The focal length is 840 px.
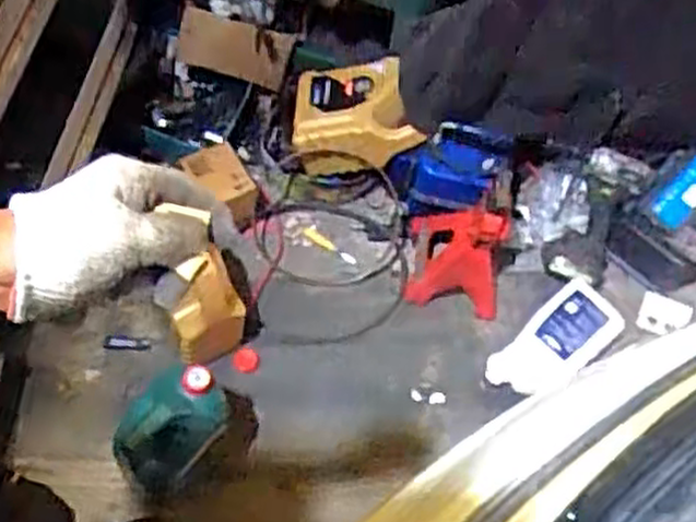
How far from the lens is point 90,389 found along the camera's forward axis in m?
1.45

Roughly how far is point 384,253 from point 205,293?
18.59 inches

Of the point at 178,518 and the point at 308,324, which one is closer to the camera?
the point at 178,518

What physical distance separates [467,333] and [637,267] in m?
0.37

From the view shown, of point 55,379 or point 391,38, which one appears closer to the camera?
point 55,379

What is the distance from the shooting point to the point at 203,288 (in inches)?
50.76

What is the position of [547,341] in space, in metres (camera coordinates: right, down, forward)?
(0.353, 0.142, 1.536)

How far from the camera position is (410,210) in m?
1.64

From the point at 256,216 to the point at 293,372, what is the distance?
0.34 m

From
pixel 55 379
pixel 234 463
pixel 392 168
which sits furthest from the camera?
pixel 392 168

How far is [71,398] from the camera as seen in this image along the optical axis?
144.6cm

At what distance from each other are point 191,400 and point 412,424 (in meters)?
0.43

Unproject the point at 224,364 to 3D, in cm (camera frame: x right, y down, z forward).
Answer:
(-22.1, 18.5, 149.7)

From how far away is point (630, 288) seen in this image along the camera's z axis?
1.71 meters

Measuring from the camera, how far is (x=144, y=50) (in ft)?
5.58

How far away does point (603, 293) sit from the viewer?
66.45 inches

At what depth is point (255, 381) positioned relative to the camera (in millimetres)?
1496

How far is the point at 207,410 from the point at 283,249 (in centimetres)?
48.4

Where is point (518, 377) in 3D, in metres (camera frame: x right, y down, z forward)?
(0.297, 0.204, 1.513)

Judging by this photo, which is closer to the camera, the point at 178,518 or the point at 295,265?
the point at 178,518

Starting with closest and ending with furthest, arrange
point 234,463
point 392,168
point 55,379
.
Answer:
point 234,463 < point 55,379 < point 392,168

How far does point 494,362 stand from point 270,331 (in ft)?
1.32

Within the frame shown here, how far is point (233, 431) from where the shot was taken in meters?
1.25
